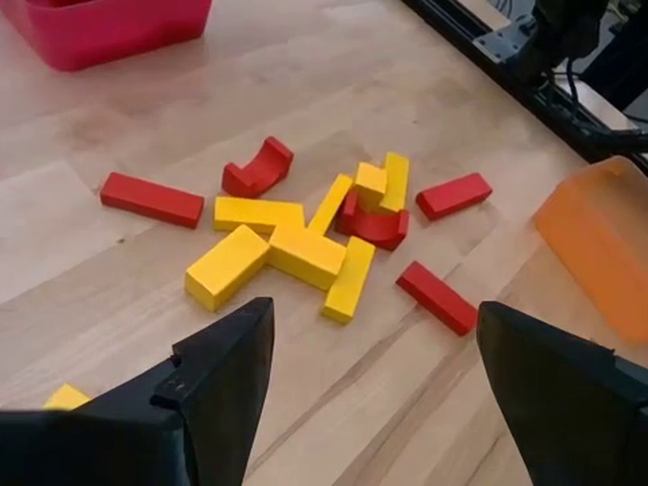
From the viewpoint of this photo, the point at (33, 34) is 0.383 metres away.
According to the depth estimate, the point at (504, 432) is 0.347 metres from the camera.
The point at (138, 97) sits 0.417 metres from the camera.
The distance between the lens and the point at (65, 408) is 0.262 metres.
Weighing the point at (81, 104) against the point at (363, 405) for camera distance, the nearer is the point at (363, 405).
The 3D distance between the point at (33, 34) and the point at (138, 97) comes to 0.094 metres.
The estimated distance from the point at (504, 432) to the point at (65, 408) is 0.317 metres.
